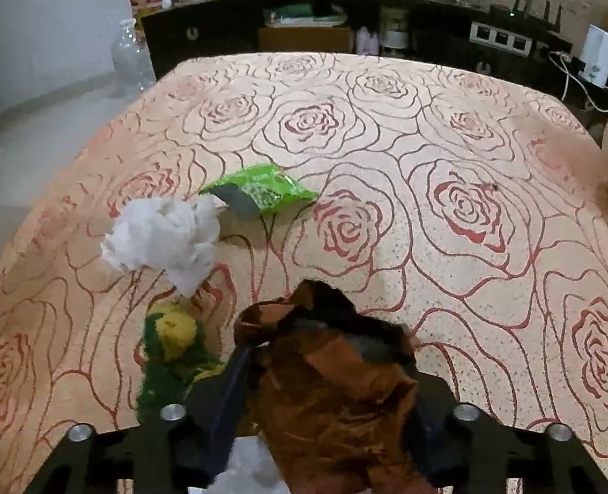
Between the point at (360, 126) and the point at (65, 296), the one that comes first in depth is the point at (65, 296).
The vector from the point at (360, 126) to the point at (231, 457) has a length of 28.5 centimeters.
Comparing the point at (310, 132) with the point at (204, 220), the nearer to the camera is the point at (204, 220).
The distance separating the point at (65, 296) and the point at (310, 132) is roughly 24.6 centimeters.
Judging by eye, the point at (339, 129) is 29.5 centimeters from the camera.
The distance between the lens and the point at (231, 457) is 11.2 centimeters.
